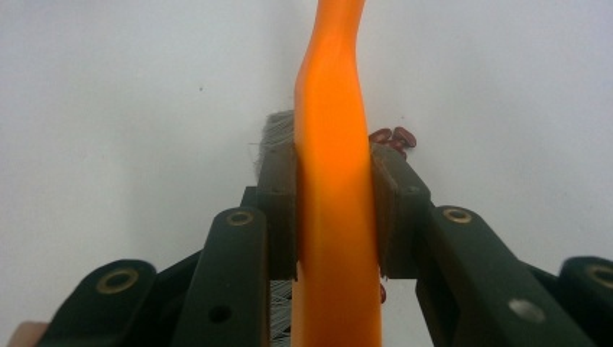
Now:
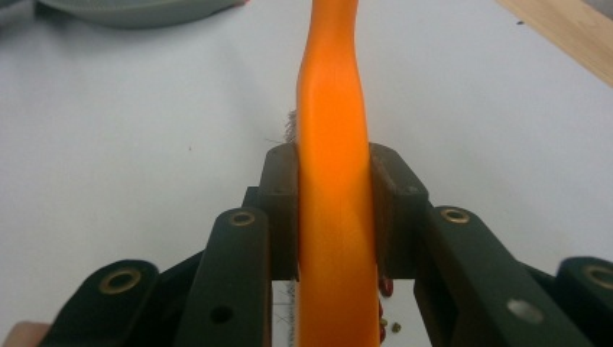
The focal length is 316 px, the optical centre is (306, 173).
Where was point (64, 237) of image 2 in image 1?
[47, 169]
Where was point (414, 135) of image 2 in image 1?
[476, 113]
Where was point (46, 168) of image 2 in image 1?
[38, 86]
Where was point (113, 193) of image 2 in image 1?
[106, 127]
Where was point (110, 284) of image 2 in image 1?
on the gripper
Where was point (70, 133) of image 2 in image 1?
[69, 50]
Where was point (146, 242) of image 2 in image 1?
[135, 190]
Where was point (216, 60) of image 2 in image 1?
out of view
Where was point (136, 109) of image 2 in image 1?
[146, 31]
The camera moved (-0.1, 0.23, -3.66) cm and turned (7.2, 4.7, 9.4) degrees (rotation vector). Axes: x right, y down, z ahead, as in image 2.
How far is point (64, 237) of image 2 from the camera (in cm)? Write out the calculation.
Match in image 1: (47, 169)
Lens distortion: small
With the camera's turn undone = (47, 169) rotated by (-7.2, -4.7, -9.4) degrees = (2, 259)
Parallax in x = 2 - 64 = -62 px
Pixels from centre = 2 - 306 = -304 px
Depth = (focal length × move right - pixels from centre × move ahead) / parallax = (316 × (-0.1) - (-304) × (-3.66)) / (-62) = (-31.6 - 1112.64) / (-62) = -1144.24 / (-62) = 18.5 cm
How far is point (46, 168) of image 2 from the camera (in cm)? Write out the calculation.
Match in image 1: (38, 86)
Lens distortion: small
With the camera's turn undone = (38, 86) rotated by (-7.2, -4.7, -9.4) degrees = (-13, 171)
Parallax in x = -13 - 46 = -59 px
Pixels from centre = -13 - 306 = -319 px
Depth = (focal length × move right - pixels from centre × move ahead) / parallax = (316 × (-0.1) - (-319) × (-3.66)) / (-59) = (-31.6 - 1167.54) / (-59) = -1199.14 / (-59) = 20.3 cm
